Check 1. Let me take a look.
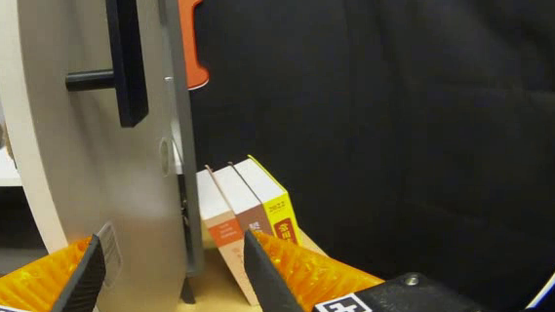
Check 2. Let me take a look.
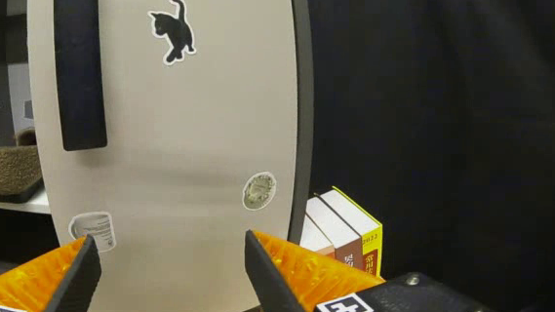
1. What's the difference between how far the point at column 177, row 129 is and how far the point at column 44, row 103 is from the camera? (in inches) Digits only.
3.1
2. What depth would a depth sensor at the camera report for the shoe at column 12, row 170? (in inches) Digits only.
10.7
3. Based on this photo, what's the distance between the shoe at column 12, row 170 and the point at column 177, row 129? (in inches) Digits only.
8.7
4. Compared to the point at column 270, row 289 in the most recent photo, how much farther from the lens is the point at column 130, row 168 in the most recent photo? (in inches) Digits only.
5.9
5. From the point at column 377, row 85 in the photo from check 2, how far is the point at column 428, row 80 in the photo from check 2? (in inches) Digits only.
7.9
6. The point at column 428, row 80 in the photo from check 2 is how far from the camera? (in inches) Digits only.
36.7
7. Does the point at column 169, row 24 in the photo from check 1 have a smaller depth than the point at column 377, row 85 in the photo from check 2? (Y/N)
Y
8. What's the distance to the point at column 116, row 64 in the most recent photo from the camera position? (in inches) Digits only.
9.3
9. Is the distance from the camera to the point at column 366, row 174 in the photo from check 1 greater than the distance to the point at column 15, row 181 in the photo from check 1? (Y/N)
Y
